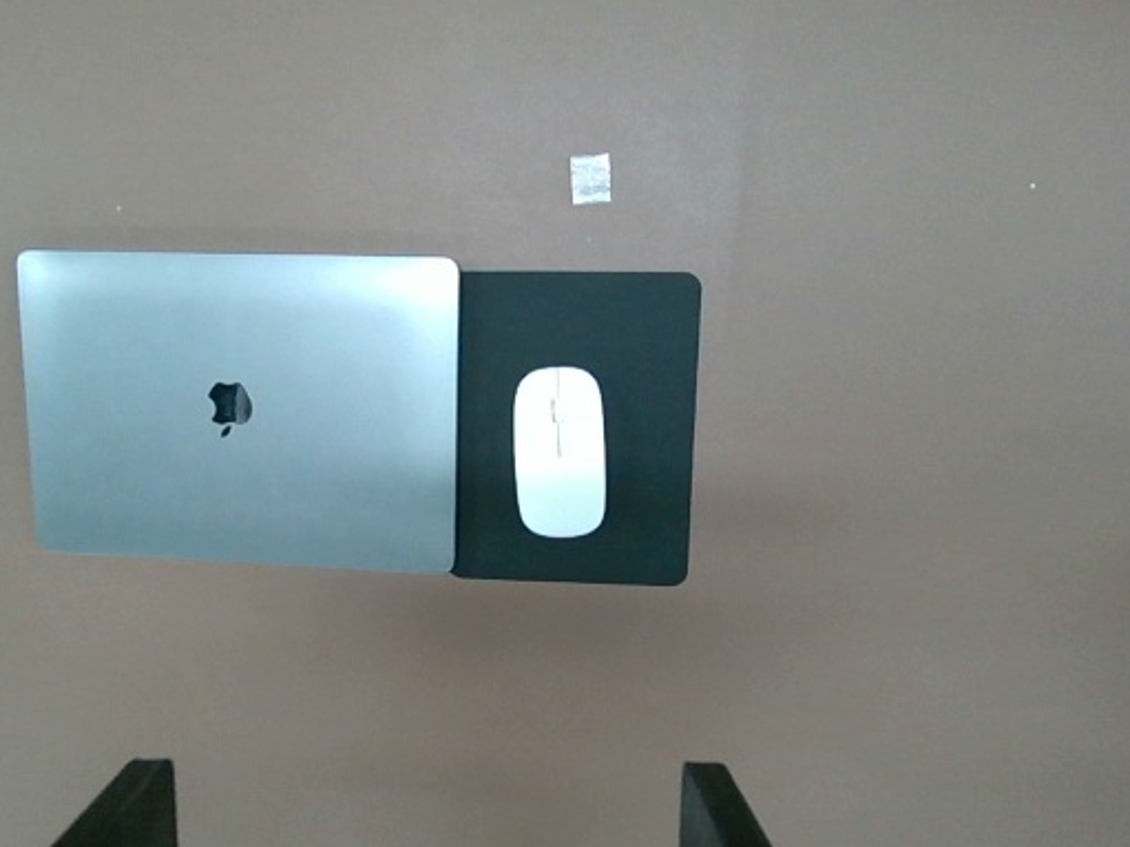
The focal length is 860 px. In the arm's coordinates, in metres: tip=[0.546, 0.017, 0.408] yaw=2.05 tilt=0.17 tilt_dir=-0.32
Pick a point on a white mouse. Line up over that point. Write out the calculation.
White mouse: at (558, 416)
Spot straight below the gripper: (544, 426)
Gap right in the picture ≈ 0.010 m
Gap up in the picture ≈ 0.006 m
Picture right, in the arm's axes = (cos(yaw), sin(yaw)) = (cos(2.05), sin(2.05)) = (-0.461, 0.887)
Picture up, in the arm's axes = (-sin(yaw), cos(yaw)) = (-0.887, -0.461)
Move = gap right × picture right + gap up × picture up = 0.010 × (-0.461, 0.887) + 0.006 × (-0.887, -0.461) = (-0.010, 0.006) m
Goal = tip + move = (0.546, 0.017) + (-0.010, 0.006) = (0.536, 0.023) m
Length of the move = √((-0.010)² + 0.006²) = 0.012 m
Lined up before moving (within 0.02 m)? 0.012 < 0.02, so yes
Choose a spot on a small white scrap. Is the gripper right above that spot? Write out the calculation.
Small white scrap: at (589, 166)
Spot straight below the gripper: (544, 426)
Gap right in the picture ≈ 0.030 m
Gap up in the picture ≈ 0.161 m
Picture right, in the arm's axes = (cos(yaw), sin(yaw)) = (cos(2.05), sin(2.05)) = (-0.461, 0.887)
Picture up, in the arm's axes = (-sin(yaw), cos(yaw)) = (-0.887, -0.461)
Move = gap right × picture right + gap up × picture up = 0.030 × (-0.461, 0.887) + 0.161 × (-0.887, -0.461) = (-0.157, -0.048) m
Goal = tip + move = (0.546, 0.017) + (-0.157, -0.048) = (0.389, -0.031) m
Length of the move = √((-0.157)² + (-0.048)²) = 0.164 m
Lined up (within 0.02 m)? 0.164 ≥ 0.02, so no
